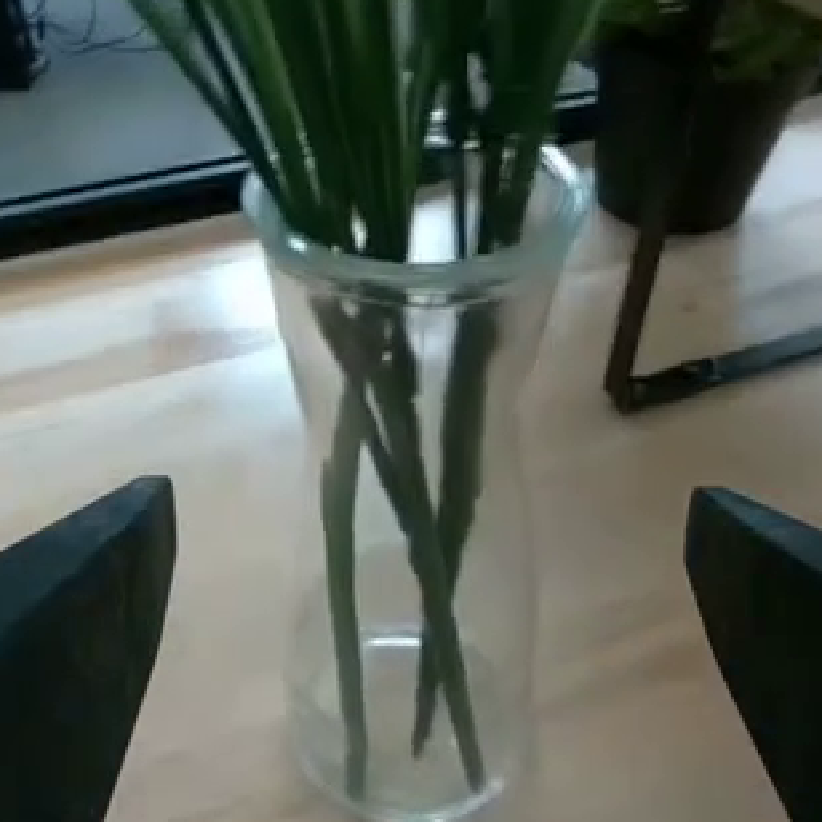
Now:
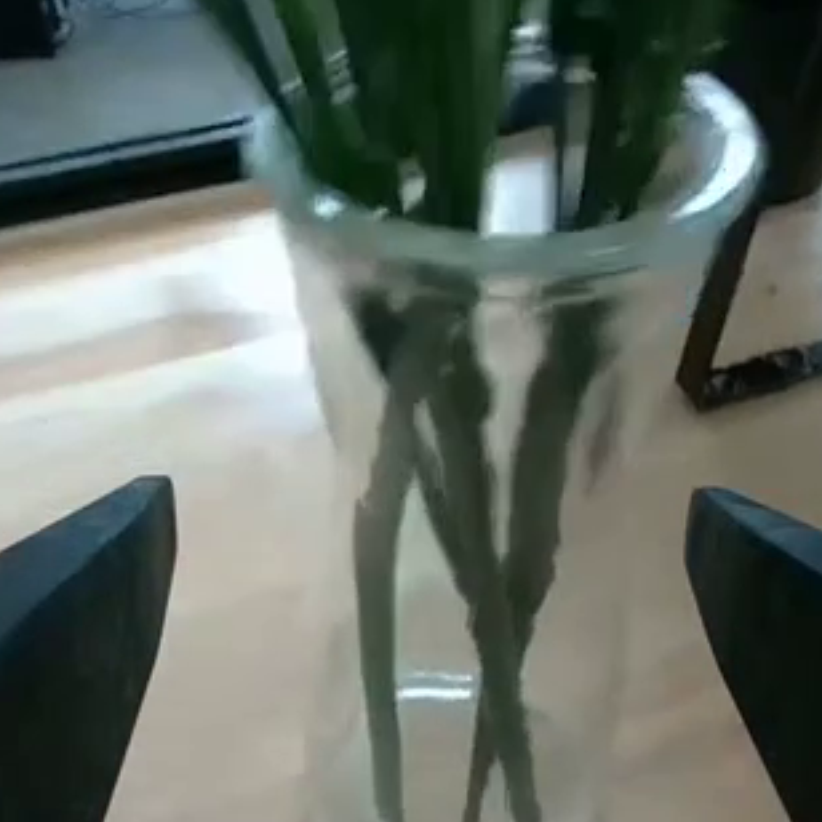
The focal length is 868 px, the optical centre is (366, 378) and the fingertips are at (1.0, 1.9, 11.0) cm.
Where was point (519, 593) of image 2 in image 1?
[447, 530]
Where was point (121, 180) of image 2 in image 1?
[111, 214]
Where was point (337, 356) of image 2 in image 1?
[307, 353]
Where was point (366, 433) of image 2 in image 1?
[330, 408]
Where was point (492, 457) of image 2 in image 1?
[424, 424]
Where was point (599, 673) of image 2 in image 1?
[515, 611]
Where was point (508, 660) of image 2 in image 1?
[441, 587]
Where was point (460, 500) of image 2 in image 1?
[399, 456]
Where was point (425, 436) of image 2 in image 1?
[371, 407]
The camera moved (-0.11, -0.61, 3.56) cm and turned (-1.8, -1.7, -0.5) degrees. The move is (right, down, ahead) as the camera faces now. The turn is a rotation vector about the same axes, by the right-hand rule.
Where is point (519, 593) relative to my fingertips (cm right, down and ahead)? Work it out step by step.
Same point in image 1: (447, 530)
Lens distortion: small
Without the rotation = (447, 530) rotated by (1.8, 1.7, 0.5) degrees = (471, 503)
Shift in y = 503 - 593 = -90 px
Pixels from centre = 503 - 378 = 125 px
Depth = (focal length * move down - pixels from centre * move ahead) / shift = (868 * (-0.61) - 125 * 3.56) / (-90) = (-529.48 - 445) / (-90) = -974.48 / (-90) = 10.8 cm
Right of the camera = (x - centre x) * depth / focal length = (519 - 366) * 10.8 / 868 = 1.9 cm
Down from the camera = (y - centre y) * depth / focal length = (593 - 378) * 10.8 / 868 = 2.7 cm
Offset = (right, down, depth) - fingertips = (1.9, 2.7, 10.8) - (1.0, 1.9, 11.0) = (0.9, 0.8, -0.2) cm
Would the fingertips close on that exact spot? yes
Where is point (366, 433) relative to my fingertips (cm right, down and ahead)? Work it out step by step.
Same point in image 1: (330, 408)
Lens distortion: small
Without the rotation = (330, 408) rotated by (1.8, 1.7, 0.5) degrees = (356, 381)
Shift in y = 381 - 433 = -52 px
Pixels from centre = 381 - 378 = 3 px
Depth = (focal length * move down - pixels from centre * move ahead) / shift = (868 * (-0.61) - 3 * 3.56) / (-52) = (-529.48 - 10.68) / (-52) = -540.16 / (-52) = 10.4 cm
Right of the camera = (x - centre x) * depth / focal length = (366 - 366) * 10.4 / 868 = 0.0 cm
Down from the camera = (y - centre y) * depth / focal length = (433 - 378) * 10.4 / 868 = 0.7 cm
Offset = (right, down, depth) - fingertips = (0.0, 0.7, 10.4) - (1.0, 1.9, 11.0) = (-1.0, -1.2, -0.6) cm
Would the fingertips close on that exact spot? maybe
